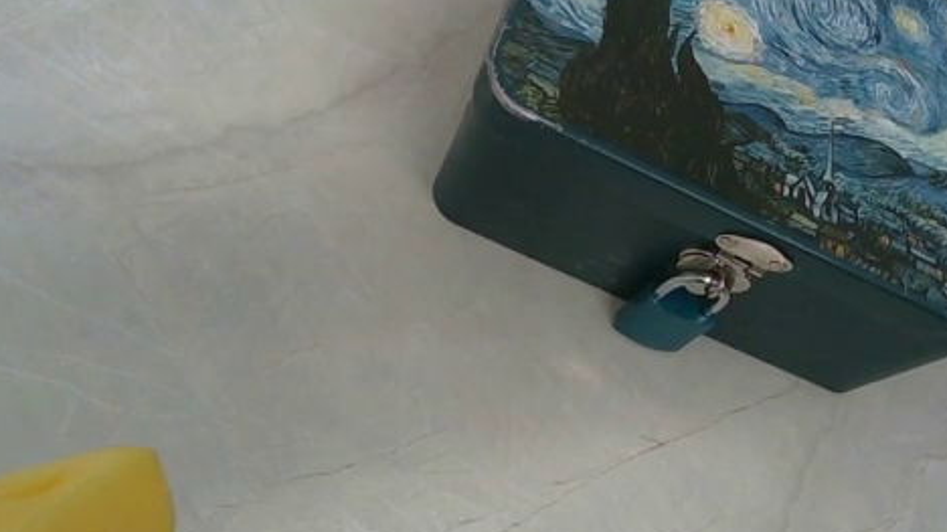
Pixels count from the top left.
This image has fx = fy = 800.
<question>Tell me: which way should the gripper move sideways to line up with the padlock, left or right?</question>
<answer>Right.</answer>
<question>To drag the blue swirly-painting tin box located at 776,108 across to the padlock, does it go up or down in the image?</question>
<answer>Down.</answer>
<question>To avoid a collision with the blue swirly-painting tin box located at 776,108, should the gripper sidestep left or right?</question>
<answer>Left.</answer>
